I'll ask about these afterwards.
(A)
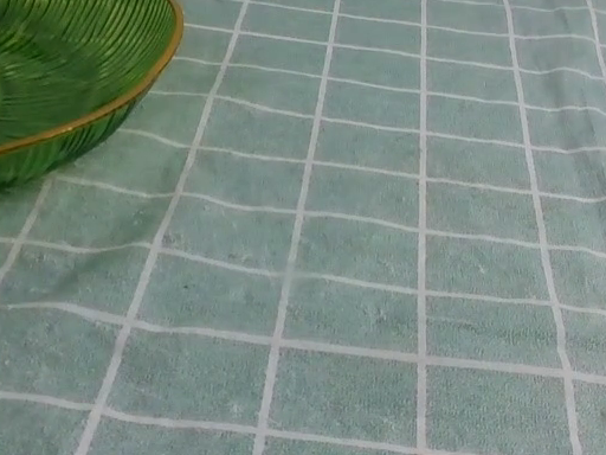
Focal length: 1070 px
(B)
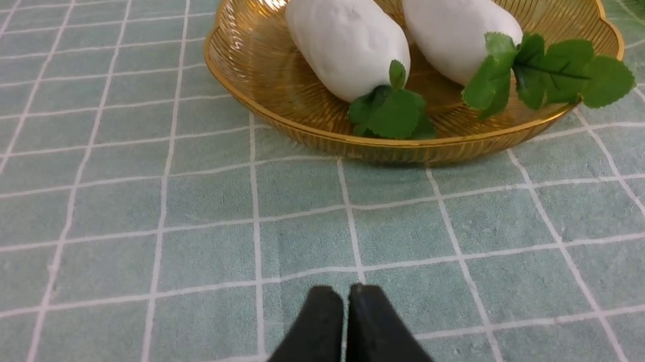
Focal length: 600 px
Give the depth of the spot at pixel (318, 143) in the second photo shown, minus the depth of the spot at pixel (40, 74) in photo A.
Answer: -17.7 centimetres
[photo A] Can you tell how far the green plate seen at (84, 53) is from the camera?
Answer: 48.7 centimetres
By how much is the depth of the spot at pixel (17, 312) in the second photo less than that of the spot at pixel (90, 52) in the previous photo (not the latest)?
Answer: 21.2 centimetres
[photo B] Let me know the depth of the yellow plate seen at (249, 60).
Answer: 40.3 centimetres
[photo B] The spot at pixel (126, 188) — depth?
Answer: 32.9 centimetres
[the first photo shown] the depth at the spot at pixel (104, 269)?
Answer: 37.5 centimetres
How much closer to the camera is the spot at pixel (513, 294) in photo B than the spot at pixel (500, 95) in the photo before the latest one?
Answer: 25.4 centimetres
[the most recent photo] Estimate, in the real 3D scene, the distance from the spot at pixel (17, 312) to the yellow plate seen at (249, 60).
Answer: 21.1 centimetres
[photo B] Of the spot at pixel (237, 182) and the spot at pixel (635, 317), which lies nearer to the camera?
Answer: The spot at pixel (635, 317)
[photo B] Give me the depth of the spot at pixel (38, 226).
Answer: 31.1 centimetres
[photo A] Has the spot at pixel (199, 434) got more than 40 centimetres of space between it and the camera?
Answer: No
